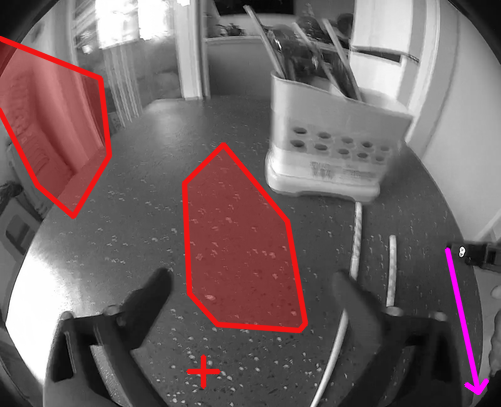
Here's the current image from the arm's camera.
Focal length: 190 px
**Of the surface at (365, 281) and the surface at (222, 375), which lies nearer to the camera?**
The surface at (222, 375) is nearer the lens.

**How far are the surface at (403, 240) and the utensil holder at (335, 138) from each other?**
I'd say 6.1 in.

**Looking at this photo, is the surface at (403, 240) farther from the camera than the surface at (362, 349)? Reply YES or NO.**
YES

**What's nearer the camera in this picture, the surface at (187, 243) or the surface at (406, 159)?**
The surface at (187, 243) is in front.

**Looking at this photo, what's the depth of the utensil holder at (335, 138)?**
I'd say 6.6 in.

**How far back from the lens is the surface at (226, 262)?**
It's roughly 7.0 in from the lens.

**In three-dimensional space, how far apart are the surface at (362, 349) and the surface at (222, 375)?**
They're about 4.8 in apart.

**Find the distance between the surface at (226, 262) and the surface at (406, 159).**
About 16.5 in apart.

